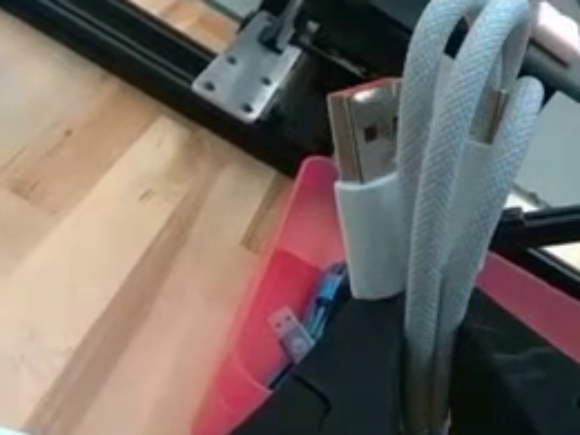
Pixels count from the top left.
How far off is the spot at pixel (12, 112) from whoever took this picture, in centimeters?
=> 44.8 cm
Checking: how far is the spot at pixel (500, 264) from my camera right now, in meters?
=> 0.478 m
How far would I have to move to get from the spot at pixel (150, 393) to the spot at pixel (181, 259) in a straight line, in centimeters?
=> 9.6 cm
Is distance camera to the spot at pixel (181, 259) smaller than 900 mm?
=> yes
